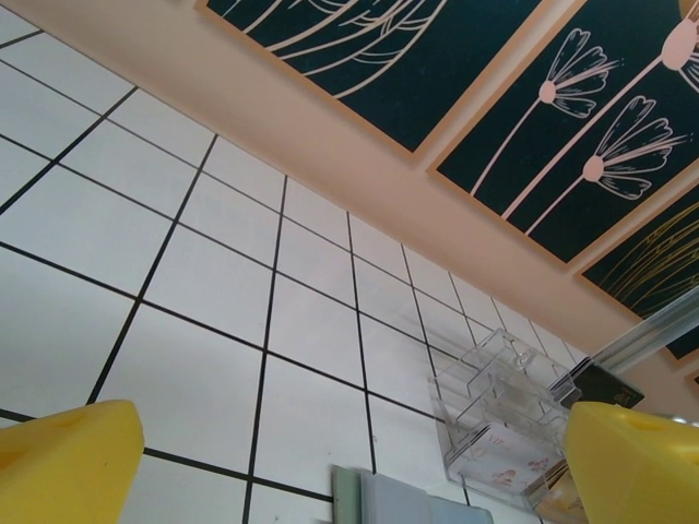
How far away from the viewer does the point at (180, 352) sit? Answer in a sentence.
Along the camera's viewing axis, the point at (180, 352) is 289 mm out.

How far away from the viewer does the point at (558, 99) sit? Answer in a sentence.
Along the camera's viewing axis, the point at (558, 99) is 560 mm out.

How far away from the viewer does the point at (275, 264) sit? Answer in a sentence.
Along the camera's viewing axis, the point at (275, 264) is 421 mm out.

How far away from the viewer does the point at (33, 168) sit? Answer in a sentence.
Along the camera's viewing axis, the point at (33, 168) is 319 mm out.

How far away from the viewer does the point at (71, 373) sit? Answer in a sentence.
Along the camera's viewing axis, the point at (71, 373) is 237 mm out.

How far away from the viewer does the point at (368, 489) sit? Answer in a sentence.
Along the camera's viewing axis, the point at (368, 489) is 294 mm out.

